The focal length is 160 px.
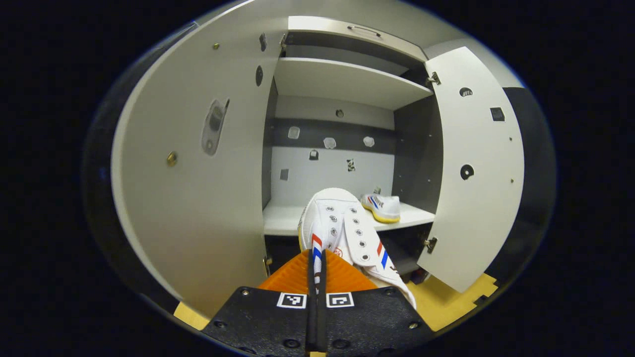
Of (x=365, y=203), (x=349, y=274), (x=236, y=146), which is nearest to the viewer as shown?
(x=349, y=274)

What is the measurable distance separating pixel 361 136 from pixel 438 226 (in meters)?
0.42

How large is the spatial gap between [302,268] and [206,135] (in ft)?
0.42

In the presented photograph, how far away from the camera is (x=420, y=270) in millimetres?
352

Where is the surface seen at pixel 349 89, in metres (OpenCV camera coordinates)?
(0.101, -0.317, 0.411)

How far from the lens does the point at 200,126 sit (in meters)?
0.08

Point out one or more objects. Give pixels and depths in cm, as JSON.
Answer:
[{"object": "white shoe", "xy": [342, 230], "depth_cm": 15.8}, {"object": "open shoe cabinet", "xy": [342, 84], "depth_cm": 38.1}]

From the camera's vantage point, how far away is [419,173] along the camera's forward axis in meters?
0.42

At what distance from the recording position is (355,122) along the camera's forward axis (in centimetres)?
51.5

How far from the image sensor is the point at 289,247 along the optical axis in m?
0.50

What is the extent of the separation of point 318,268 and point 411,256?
486mm

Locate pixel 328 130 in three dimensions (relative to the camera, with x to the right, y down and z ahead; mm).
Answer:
(40, -188, 510)

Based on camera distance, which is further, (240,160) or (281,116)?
(281,116)

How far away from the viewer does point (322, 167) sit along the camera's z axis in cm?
53.1

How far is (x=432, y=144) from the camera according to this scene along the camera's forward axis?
1.178 feet

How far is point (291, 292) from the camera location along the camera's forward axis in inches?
2.74

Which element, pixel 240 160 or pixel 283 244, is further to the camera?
pixel 283 244

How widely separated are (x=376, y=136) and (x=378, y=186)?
0.700 feet
